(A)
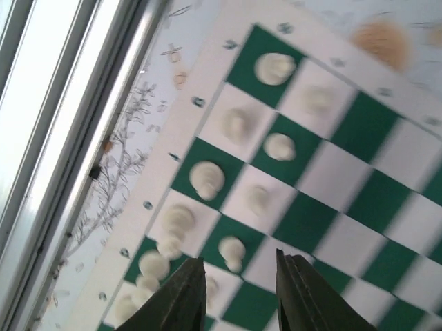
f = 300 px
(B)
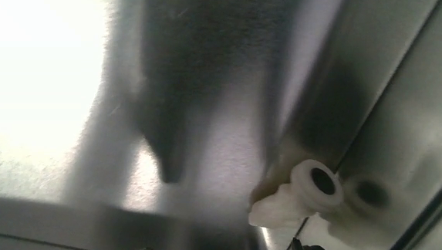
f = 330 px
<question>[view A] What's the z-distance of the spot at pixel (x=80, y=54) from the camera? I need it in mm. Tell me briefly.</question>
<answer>171 millimeters.</answer>
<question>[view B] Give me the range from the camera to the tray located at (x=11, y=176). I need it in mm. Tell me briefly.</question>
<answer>The camera is 114 millimeters from the tray located at (x=11, y=176).</answer>
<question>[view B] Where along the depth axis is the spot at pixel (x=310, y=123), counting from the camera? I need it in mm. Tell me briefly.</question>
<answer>About 107 millimeters from the camera.</answer>
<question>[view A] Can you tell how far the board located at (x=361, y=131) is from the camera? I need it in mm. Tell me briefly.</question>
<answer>Approximately 182 millimeters.</answer>
